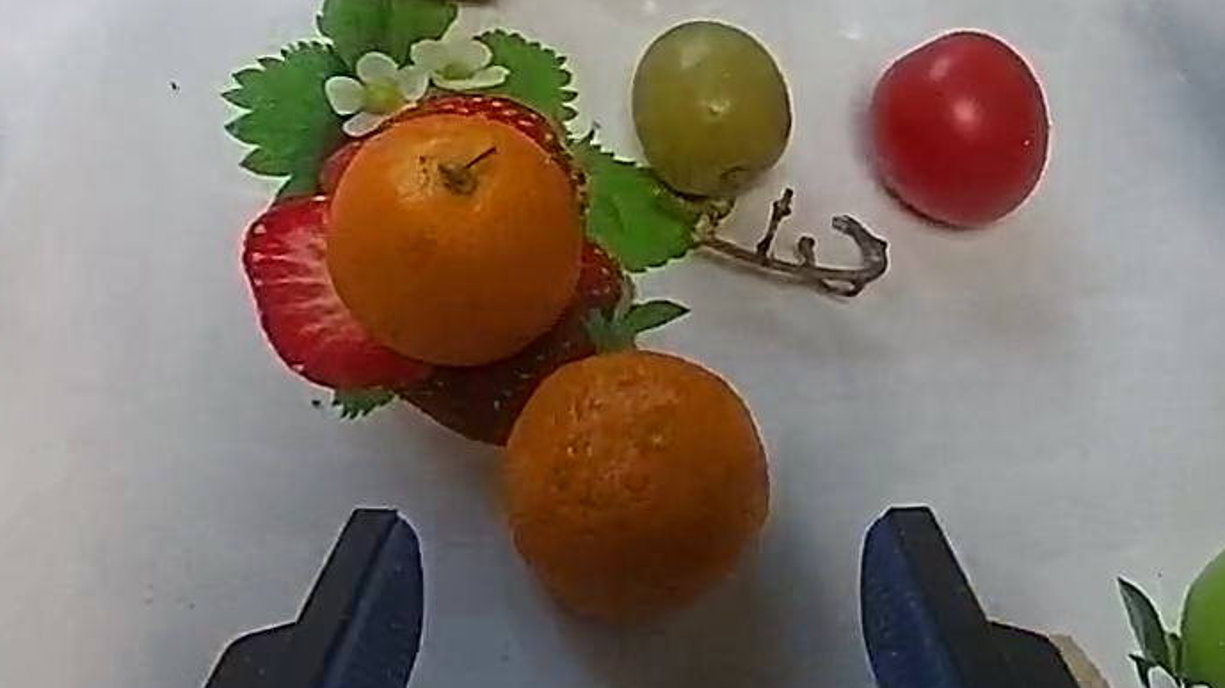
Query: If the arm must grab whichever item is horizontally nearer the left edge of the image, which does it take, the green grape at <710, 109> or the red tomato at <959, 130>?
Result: the green grape
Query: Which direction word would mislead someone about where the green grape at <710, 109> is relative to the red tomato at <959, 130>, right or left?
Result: right
